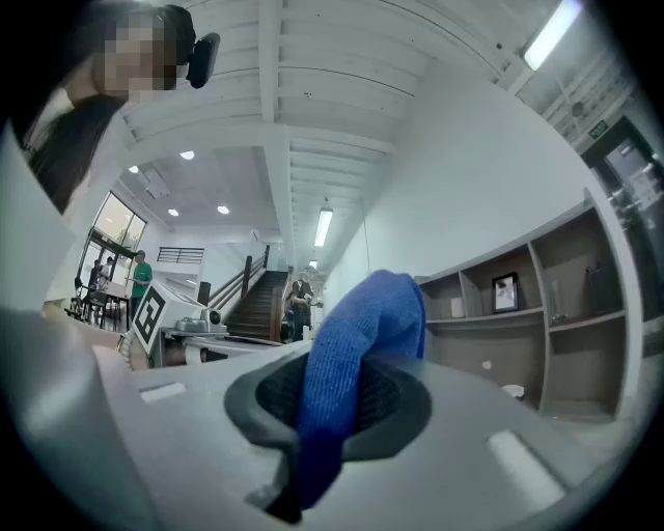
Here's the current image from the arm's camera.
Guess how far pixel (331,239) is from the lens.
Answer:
Along the camera's viewing axis, pixel (331,239) is 3.554 m out.
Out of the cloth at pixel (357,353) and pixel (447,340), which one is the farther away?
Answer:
Between the cloth at pixel (357,353) and pixel (447,340), the object deeper in the scene is pixel (447,340).
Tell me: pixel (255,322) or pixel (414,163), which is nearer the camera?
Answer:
Checking pixel (255,322) against pixel (414,163), the one with less depth is pixel (414,163).
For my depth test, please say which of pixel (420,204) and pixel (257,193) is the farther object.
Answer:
Comparing how far pixel (420,204) and pixel (257,193) are from the camera, the farther is pixel (257,193).
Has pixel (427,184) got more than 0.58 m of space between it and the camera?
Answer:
yes
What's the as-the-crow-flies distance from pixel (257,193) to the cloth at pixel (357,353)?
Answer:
The Euclidean distance from pixel (257,193) to the cloth at pixel (357,353) measures 3.392 m.
